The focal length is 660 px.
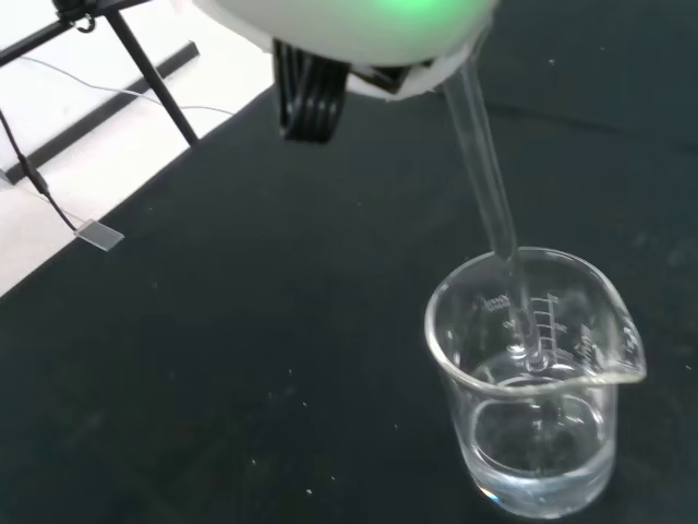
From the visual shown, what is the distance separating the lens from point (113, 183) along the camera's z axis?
1.987 metres

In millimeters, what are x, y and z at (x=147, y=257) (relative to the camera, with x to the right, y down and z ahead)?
(-145, -4, 473)

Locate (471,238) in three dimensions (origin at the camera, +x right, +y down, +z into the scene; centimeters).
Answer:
(7.2, -1.5, 40.3)

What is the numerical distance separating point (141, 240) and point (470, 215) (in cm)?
23.9

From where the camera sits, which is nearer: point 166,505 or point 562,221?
point 166,505

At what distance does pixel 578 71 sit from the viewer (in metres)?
0.496

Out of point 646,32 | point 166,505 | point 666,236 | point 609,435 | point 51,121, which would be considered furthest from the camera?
point 51,121

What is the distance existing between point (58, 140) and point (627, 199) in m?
2.151

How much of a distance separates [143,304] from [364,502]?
21.3cm

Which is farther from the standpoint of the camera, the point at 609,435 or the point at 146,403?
the point at 146,403

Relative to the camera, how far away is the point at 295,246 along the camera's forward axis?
441 mm

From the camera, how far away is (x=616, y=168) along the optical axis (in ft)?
1.359

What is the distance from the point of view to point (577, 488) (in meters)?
0.267

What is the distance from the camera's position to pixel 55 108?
2.172 metres

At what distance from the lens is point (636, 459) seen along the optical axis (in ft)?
0.943

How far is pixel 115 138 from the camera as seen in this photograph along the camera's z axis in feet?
7.152

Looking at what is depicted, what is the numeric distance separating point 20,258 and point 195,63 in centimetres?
97.7

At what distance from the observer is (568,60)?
51.0 centimetres

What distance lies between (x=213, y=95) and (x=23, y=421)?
196.1 centimetres

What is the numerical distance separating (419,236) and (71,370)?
23.0 cm

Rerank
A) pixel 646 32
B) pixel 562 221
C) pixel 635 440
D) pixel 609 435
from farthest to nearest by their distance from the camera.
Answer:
1. pixel 646 32
2. pixel 562 221
3. pixel 635 440
4. pixel 609 435

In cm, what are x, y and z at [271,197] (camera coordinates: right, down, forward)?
(-5.9, -4.8, 48.6)

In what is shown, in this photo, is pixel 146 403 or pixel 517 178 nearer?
pixel 146 403
